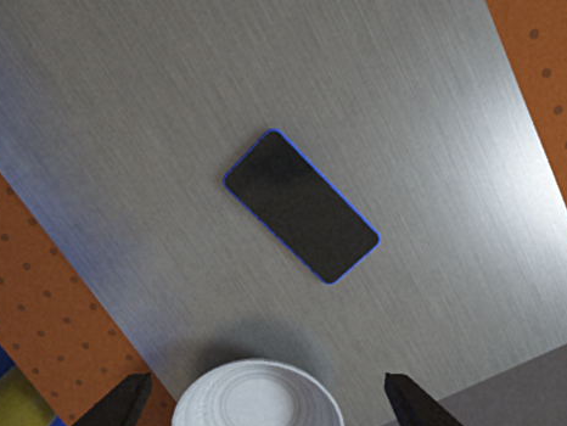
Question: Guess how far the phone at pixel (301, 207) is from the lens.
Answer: about 37 cm

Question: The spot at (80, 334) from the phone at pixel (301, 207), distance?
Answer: about 27 cm

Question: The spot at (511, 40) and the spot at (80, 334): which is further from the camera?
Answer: the spot at (80, 334)

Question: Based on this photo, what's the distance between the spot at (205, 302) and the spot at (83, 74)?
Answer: about 23 cm

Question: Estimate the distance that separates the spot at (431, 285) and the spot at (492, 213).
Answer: about 9 cm

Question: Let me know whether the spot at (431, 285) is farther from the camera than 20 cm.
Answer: yes

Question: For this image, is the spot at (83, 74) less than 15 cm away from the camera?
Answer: no

